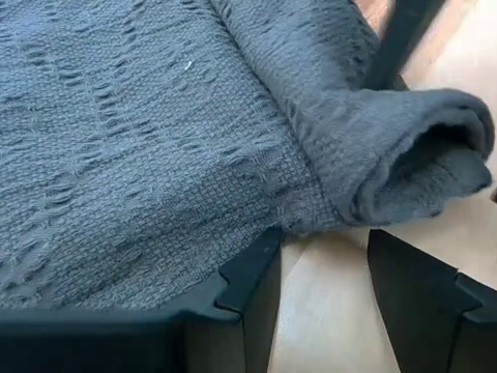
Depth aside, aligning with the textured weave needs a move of 5.6 cm to the left and 3.4 cm up.
